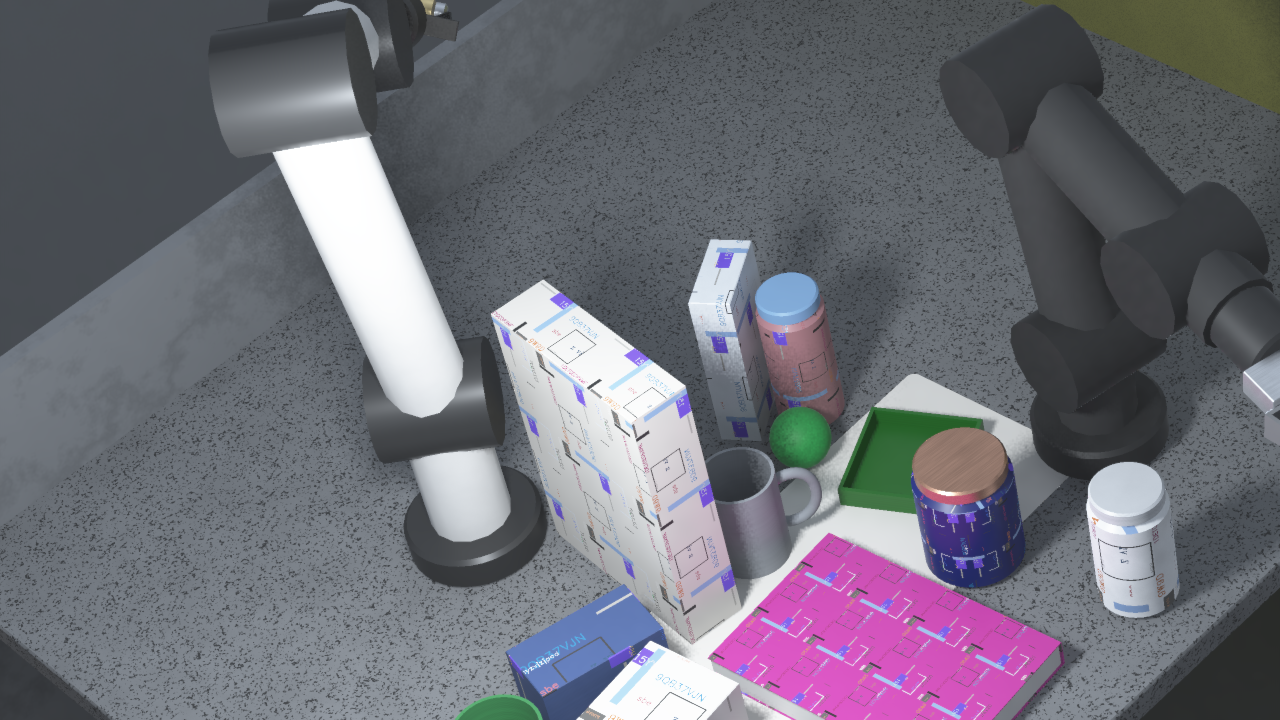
From where this photo was taken, how far away is the jar seen at (967, 507)? The jar seen at (967, 507) sits 8.8 ft from the camera.
What's the camera's distance to the mug seen at (756, 509)? The depth of the mug seen at (756, 509) is 9.0 ft.
i need the depth for the box seen at (732, 339) The distance from the camera to the box seen at (732, 339) comes out to 9.3 ft.
How much farther from the viewer is the spot at (911, 35) than the spot at (877, 466)? Behind the spot at (877, 466), at a greater camera distance, sits the spot at (911, 35), by 1.5 ft.
Please report the distance between the lens and the spot at (120, 587). The z-distance from the camera to the spot at (120, 587) is 9.7 ft.
